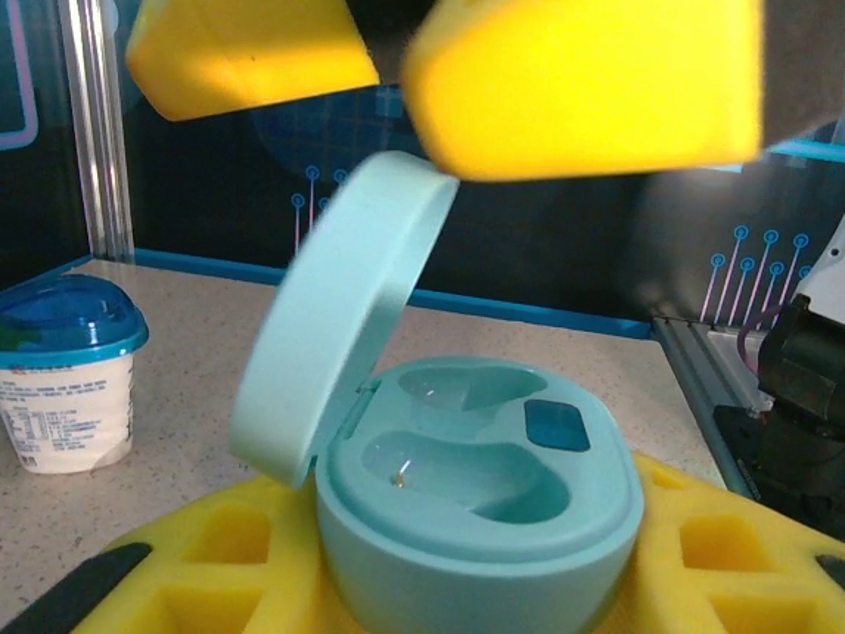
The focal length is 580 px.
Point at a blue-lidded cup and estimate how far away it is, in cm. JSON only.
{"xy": [67, 369], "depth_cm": 34.1}
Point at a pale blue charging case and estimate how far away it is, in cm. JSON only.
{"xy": [480, 494], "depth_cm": 6.8}
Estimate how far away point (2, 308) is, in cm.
35.4
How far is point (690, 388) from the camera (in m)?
0.576
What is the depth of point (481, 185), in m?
0.709
